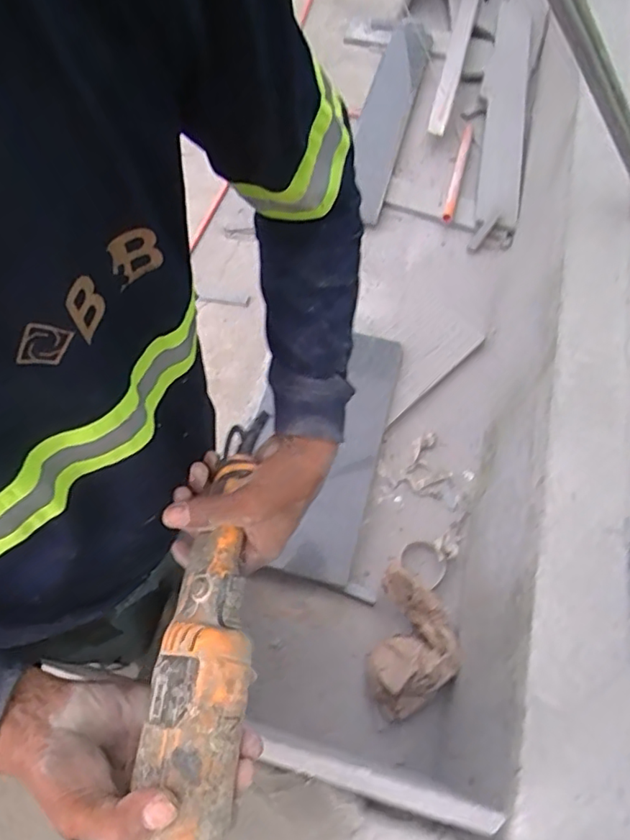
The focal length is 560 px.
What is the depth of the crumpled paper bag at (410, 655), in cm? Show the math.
Edge pixels: (416, 577), (388, 720)
True size ≈ 22.2 cm
Size in the image = √((416 - 388)² + (720 - 577)²) = 146 px
Distance = focal length × true size / size in the image = 560 × 22.2 / 146 = 85.2 cm
